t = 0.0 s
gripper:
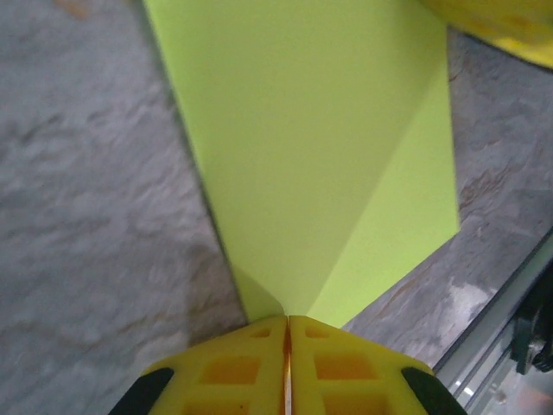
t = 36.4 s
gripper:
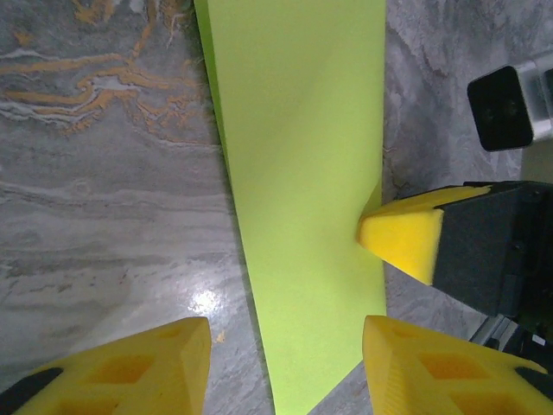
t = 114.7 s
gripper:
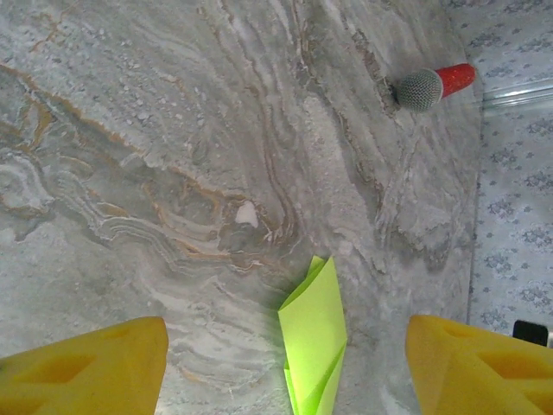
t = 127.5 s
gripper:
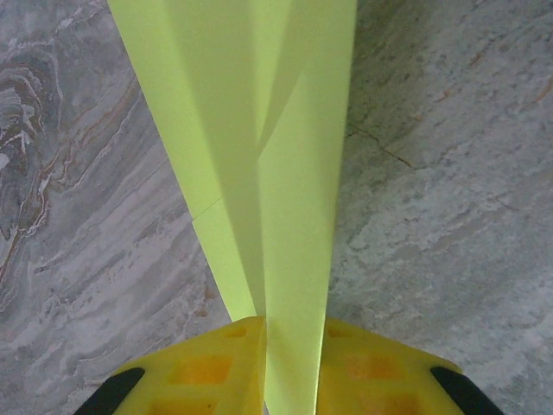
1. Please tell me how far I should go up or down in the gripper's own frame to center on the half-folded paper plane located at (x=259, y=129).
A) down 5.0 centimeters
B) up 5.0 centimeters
B
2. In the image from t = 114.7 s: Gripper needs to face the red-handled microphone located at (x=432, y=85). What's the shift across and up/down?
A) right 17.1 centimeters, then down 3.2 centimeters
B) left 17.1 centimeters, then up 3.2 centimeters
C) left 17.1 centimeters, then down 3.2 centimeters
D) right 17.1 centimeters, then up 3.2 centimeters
D
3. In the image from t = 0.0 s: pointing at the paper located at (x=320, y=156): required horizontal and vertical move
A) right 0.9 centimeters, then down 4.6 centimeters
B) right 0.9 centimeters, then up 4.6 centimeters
B
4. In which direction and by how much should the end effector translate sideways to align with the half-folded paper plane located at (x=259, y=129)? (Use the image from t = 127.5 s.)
Left 0.8 centimeters.
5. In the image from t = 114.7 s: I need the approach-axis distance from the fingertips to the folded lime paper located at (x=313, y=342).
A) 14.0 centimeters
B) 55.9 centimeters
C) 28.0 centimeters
A
